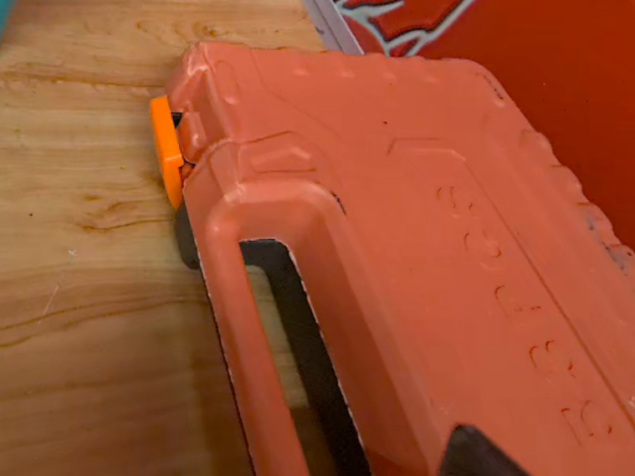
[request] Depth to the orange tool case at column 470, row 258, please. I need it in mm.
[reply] 248 mm
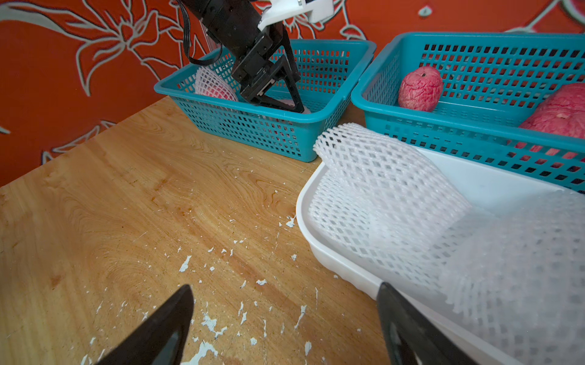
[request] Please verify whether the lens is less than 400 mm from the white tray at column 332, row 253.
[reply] Yes
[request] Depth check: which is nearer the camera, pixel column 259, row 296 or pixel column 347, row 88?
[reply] Pixel column 259, row 296
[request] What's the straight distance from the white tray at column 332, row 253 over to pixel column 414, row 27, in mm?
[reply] 444 mm
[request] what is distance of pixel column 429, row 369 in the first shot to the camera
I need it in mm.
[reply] 208 mm
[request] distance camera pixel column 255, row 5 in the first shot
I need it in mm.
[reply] 385 mm
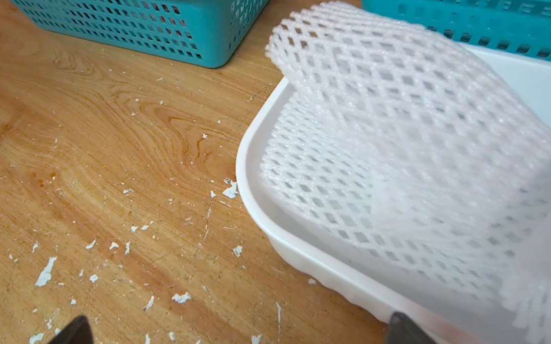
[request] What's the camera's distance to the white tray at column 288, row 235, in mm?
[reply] 154 mm
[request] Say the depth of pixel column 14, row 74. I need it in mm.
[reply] 342 mm
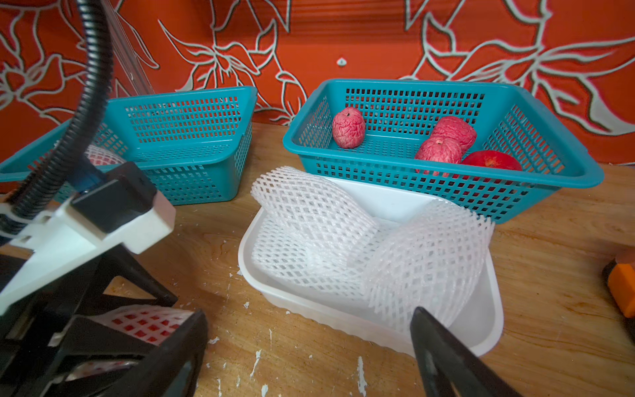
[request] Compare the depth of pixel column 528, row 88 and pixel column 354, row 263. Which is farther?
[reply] Pixel column 528, row 88
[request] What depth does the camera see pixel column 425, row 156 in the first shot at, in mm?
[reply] 272 mm
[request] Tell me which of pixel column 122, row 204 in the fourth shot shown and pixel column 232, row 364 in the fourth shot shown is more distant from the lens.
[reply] Pixel column 232, row 364 in the fourth shot shown
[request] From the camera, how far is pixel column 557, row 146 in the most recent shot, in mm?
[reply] 267 mm
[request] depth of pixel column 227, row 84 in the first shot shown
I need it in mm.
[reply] 239 mm
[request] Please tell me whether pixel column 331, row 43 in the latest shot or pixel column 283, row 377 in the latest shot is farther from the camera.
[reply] Pixel column 331, row 43 in the latest shot
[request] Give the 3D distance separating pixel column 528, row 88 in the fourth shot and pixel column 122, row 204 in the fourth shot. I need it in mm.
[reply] 586 mm
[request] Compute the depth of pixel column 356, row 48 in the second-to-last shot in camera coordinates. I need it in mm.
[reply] 166 mm
